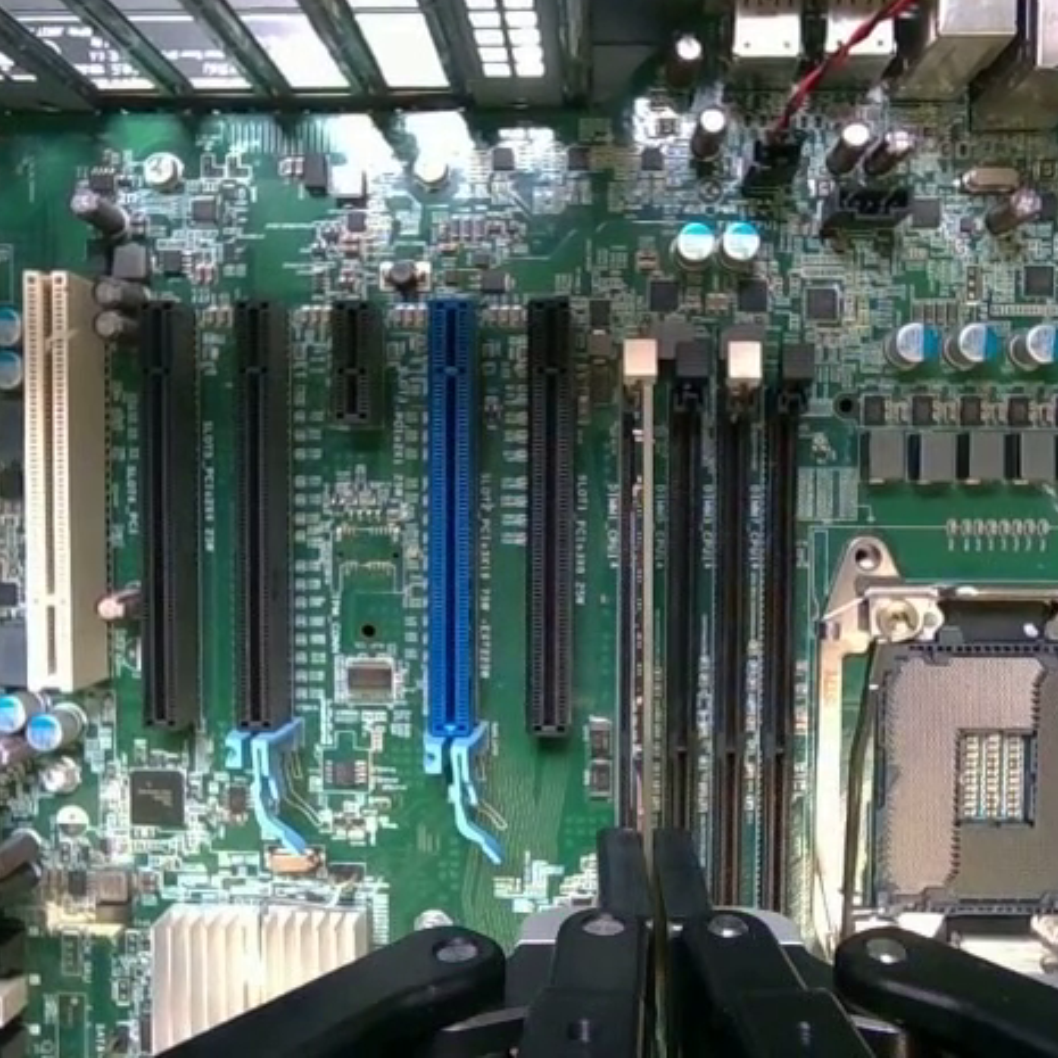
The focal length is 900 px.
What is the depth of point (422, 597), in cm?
19.5
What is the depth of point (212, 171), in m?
0.193
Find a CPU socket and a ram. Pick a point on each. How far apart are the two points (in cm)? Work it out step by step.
CPU socket: at (986, 763), depth ≈ 19.2 cm
Ram: at (635, 601), depth ≈ 19.3 cm
Difference in the image plane ≈ 8.3 cm
Depth difference = 19.3 - 19.2 = 0.1 cm
Total distance = √(difference in the image plane² + depth difference²) = √(8.3² + 0.1²) = 8.3 cm
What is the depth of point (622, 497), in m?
0.193
